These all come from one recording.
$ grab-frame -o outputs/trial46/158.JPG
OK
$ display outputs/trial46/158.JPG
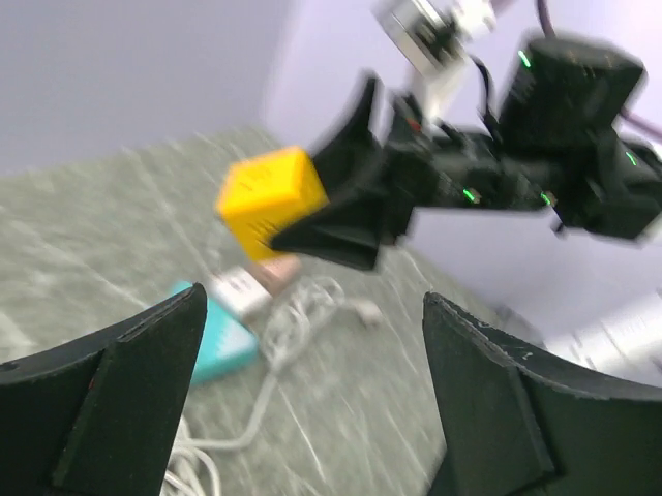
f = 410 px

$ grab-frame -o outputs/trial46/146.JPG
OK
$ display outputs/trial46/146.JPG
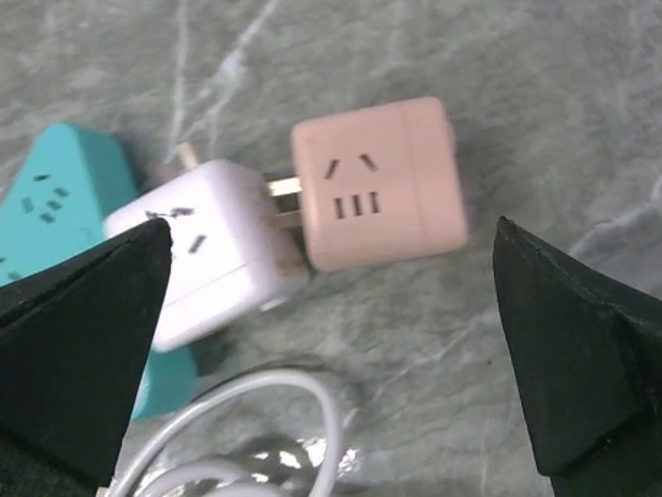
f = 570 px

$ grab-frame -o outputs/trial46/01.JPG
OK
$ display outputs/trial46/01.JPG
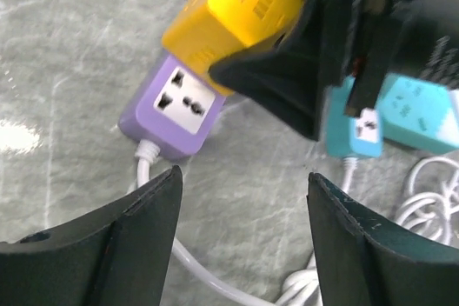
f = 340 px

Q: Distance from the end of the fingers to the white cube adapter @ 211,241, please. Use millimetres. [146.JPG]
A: Looks like 74 millimeters.
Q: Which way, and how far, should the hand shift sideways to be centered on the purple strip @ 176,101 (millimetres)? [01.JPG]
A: About 47 millimeters left, I think.
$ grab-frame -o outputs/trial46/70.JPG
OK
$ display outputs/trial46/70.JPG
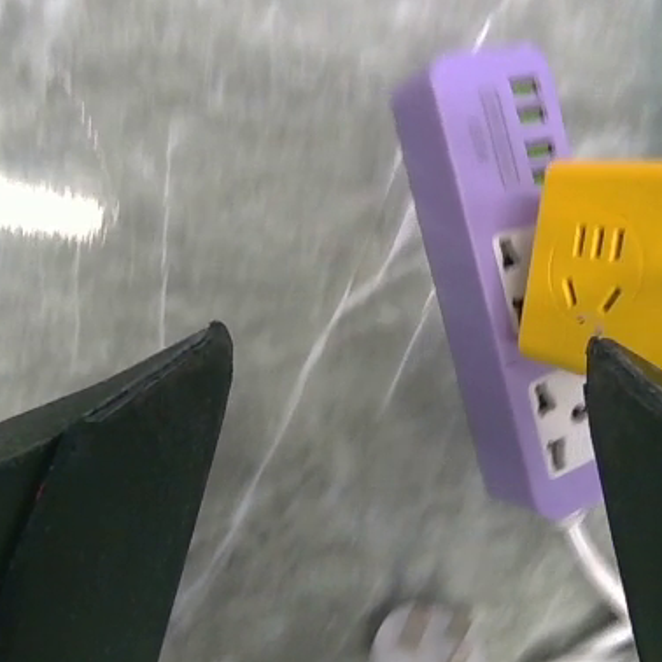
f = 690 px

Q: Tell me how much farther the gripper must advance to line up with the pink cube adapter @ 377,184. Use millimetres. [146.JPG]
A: Something like 42 millimeters.
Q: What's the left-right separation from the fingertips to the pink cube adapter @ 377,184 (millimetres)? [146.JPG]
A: 16 millimeters right, more or less.
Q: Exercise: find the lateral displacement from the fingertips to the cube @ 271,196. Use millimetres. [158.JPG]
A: 34 millimeters left, roughly.
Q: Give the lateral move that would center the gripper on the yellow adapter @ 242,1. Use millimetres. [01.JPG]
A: 4 millimeters left, roughly.
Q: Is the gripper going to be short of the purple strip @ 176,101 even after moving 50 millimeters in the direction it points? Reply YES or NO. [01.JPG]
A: YES
